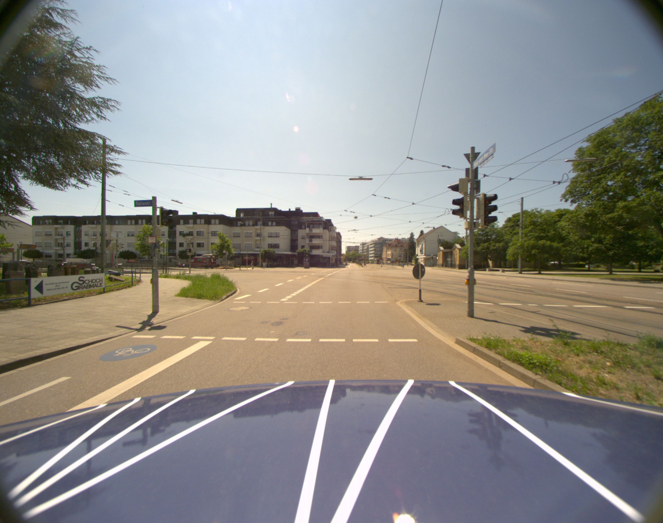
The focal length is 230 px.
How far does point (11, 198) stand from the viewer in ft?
41.3

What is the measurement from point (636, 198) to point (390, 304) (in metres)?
22.4

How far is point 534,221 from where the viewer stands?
102 feet

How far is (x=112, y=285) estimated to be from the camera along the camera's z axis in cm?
1267

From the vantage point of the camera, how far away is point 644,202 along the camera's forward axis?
1539 centimetres

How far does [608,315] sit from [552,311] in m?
1.38

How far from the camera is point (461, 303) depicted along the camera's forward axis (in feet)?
31.9

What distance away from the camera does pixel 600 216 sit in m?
17.8

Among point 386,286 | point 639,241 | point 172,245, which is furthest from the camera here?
point 172,245

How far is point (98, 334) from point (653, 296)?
22.8m

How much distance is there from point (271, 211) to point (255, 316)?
5730 cm

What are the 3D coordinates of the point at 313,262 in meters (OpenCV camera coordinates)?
(-5.19, -0.30, 63.28)

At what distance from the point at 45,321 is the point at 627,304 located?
66.1 feet

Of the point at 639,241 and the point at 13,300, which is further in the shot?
the point at 639,241

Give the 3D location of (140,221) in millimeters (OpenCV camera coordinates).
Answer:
(-46673, -10397, 56585)

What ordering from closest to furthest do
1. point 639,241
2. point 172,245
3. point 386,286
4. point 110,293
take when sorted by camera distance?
point 110,293 < point 386,286 < point 639,241 < point 172,245

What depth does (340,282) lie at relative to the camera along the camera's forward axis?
746 inches

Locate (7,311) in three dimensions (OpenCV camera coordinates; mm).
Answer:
(-9073, 1328, 6487)

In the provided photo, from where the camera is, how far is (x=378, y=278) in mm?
23767

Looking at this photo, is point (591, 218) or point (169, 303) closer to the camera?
point (169, 303)

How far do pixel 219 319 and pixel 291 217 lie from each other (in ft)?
194

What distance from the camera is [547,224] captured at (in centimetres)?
3003

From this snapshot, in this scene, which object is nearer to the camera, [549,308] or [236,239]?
[549,308]
